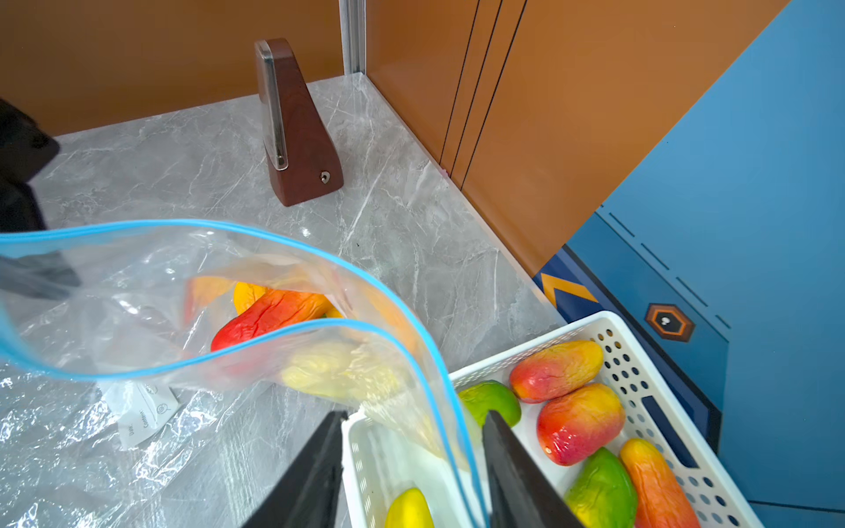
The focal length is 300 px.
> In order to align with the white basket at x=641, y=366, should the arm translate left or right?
right
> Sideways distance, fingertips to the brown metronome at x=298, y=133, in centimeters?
left: 16.3 cm
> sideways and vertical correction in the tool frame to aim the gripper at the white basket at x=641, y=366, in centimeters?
right: 25.8 cm and down: 16.6 cm
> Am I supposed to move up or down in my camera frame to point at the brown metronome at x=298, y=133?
up
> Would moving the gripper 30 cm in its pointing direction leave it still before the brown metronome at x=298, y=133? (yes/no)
yes
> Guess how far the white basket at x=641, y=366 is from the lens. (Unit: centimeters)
about 33.8 cm
